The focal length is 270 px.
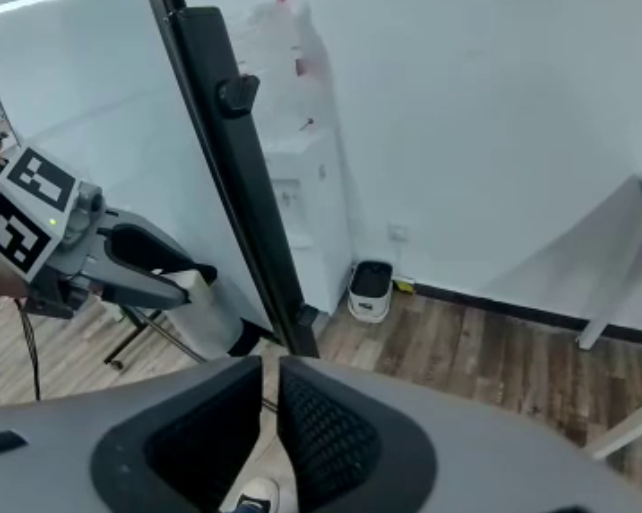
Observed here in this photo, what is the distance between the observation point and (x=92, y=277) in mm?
179

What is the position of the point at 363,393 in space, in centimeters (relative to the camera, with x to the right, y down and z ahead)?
(1.3, 4.1, 7.8)

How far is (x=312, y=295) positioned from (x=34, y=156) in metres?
1.216

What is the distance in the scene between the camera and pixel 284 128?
37.07 inches

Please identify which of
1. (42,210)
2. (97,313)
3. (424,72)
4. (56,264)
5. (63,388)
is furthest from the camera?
(97,313)

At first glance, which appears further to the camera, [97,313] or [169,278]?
[97,313]

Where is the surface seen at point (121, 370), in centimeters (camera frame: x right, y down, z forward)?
(-107.4, 67.1, 120.3)

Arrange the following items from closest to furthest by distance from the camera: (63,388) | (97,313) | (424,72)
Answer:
(424,72) → (63,388) → (97,313)

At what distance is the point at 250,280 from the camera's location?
0.269 meters

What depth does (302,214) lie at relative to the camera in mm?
1021

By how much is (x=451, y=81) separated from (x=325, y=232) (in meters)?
0.717

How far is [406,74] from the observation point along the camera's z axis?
31.23 inches

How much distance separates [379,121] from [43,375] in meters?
2.403

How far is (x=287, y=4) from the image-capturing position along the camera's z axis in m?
0.712

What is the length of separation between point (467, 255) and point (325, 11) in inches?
43.17

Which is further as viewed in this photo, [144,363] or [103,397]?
[144,363]

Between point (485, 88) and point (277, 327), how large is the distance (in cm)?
94.1

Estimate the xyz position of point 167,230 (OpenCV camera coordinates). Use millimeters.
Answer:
(-184, -29, 291)

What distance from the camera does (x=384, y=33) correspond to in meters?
0.724

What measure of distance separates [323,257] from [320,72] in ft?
2.423

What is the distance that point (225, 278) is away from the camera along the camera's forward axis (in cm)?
28.7

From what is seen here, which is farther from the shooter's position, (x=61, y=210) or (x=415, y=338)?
(x=415, y=338)

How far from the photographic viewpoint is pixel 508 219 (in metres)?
0.962
